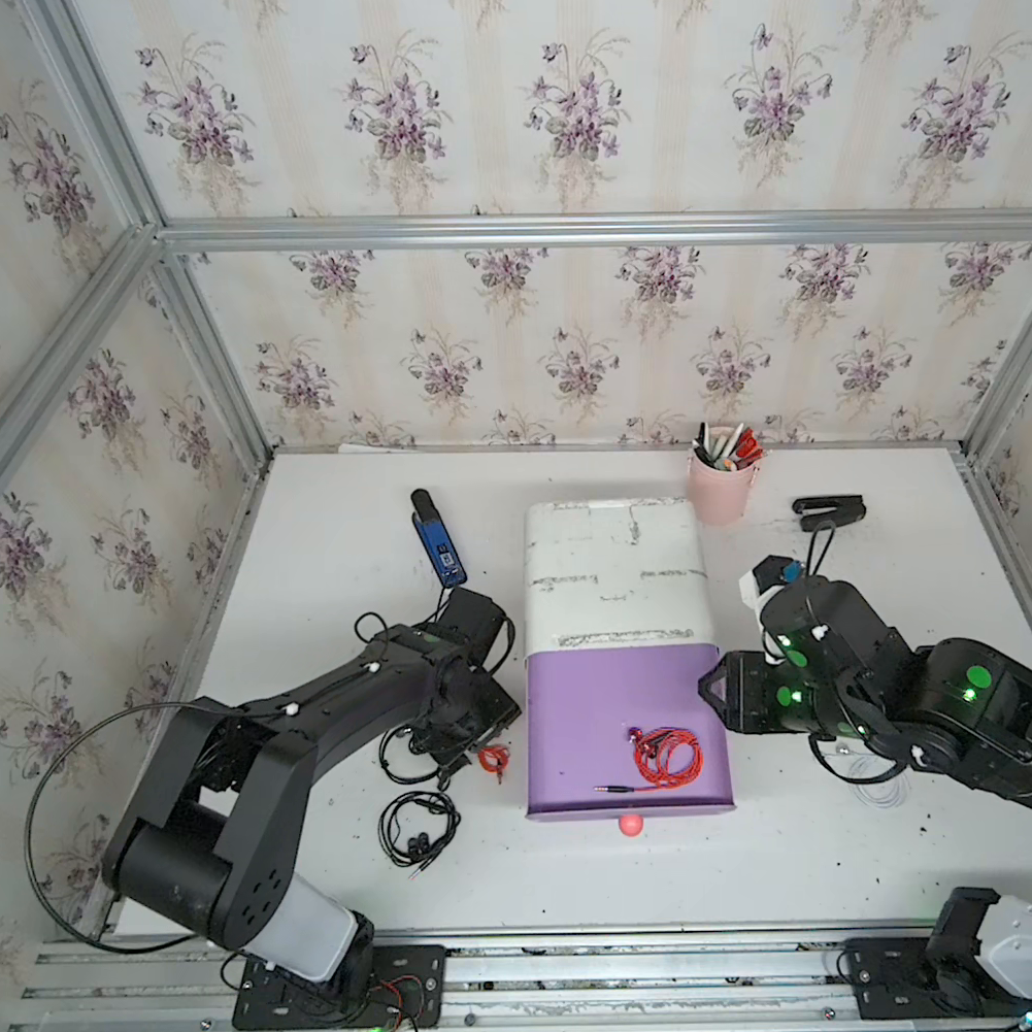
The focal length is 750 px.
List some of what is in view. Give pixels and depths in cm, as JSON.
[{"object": "pink pen holder cup", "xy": [725, 464], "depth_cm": 104.4}, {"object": "black stapler", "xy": [841, 508], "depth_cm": 113.0}]
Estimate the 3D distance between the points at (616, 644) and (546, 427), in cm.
57.8
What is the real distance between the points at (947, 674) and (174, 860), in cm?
48.7
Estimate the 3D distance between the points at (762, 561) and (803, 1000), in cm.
45.0
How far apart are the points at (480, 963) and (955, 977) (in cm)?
44.6
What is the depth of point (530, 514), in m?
0.860
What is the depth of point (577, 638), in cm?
74.9
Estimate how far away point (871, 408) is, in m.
1.234
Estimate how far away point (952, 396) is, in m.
1.215
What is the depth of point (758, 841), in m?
0.848
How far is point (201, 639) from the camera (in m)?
1.056
